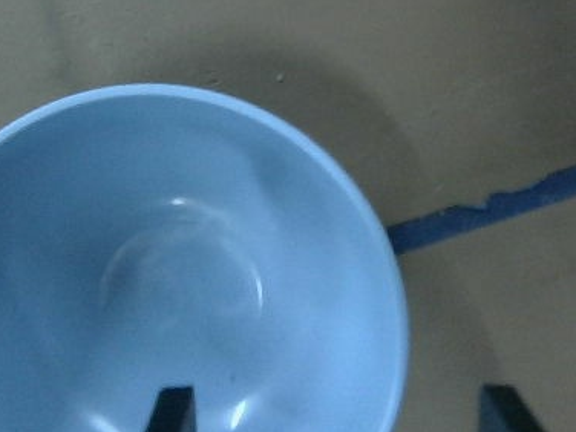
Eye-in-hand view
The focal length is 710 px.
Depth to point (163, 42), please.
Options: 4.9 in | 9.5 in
9.5 in
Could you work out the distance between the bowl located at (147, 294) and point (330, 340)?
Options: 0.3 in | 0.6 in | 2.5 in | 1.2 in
2.5 in
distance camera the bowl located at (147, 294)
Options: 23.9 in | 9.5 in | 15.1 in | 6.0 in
9.5 in
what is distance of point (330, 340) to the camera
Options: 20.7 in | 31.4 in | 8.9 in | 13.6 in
8.9 in
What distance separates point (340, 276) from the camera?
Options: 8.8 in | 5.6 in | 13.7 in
8.8 in
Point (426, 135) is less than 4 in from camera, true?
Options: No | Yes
No
